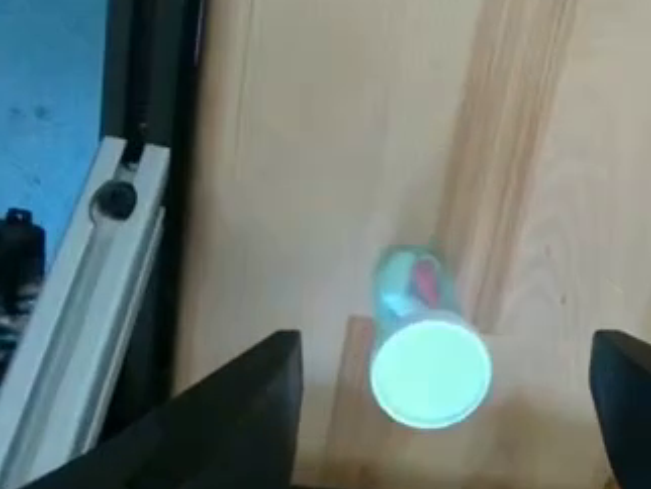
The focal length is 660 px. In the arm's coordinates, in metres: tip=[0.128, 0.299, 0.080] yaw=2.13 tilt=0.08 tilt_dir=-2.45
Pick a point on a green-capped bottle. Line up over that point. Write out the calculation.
Green-capped bottle: pixel (429, 370)
Going straight down, the gripper lands at: (433, 220)
Gap right in the image ~ -0.004 m
Gap up in the image ~ -0.018 m
Image right, in the arm's axes = (cos(yaw), sin(yaw)) = (cos(2.13), sin(2.13)) = (-0.531, 0.848)
Image up, in the arm's axes = (-sin(yaw), cos(yaw)) = (-0.848, -0.531)
Move = gap right * image right + gap up * image up = -0.004 * (-0.531, 0.848) + (-0.018) * (-0.848, -0.531) = (0.017, 0.006) m
Target = tip + move = (0.128, 0.299) + (0.017, 0.006) = (0.145, 0.305) m
Length of the move = sqrt(0.017**2 + 0.006**2) = 0.018 m
Lined up before the move (within 0.02 m)? 0.018 < 0.02, so yes
